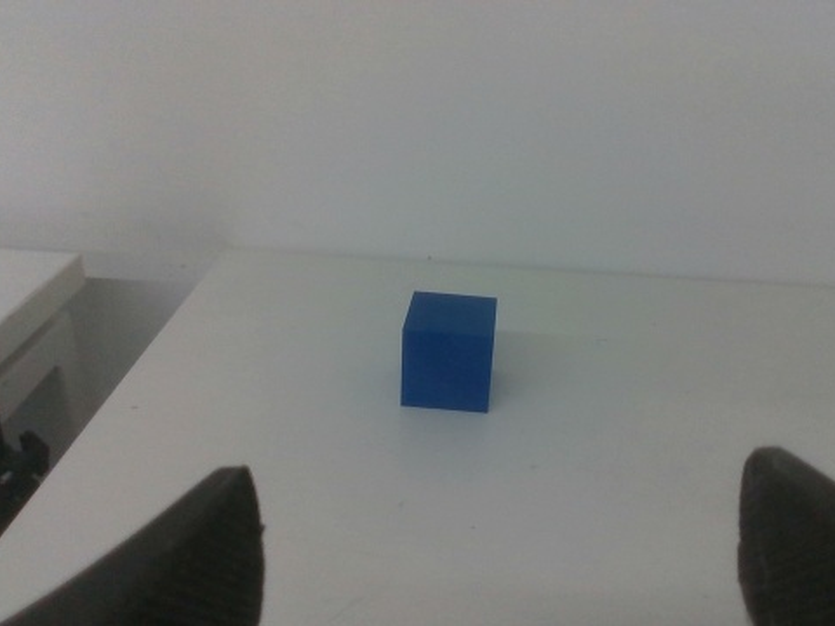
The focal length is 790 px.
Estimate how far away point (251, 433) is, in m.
0.431
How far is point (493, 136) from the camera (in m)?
0.597
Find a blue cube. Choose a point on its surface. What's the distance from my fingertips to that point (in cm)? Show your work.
Where the fingertips would meet: at (507, 518), depth ≈ 11.9 cm
Blue cube: at (449, 350), depth ≈ 44.0 cm
Ahead = object depth − fingertip depth = 44.0 − 11.9 = 32.1 cm
Right of the fingertips ≈ -2.1 cm
Down from the fingertips ≈ -1.0 cm
Distance = √(ahead² + right² + down²) = √(32.1² + (-2.1)² + (-1.0)²) = 32.2 cm
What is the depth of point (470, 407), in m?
0.460
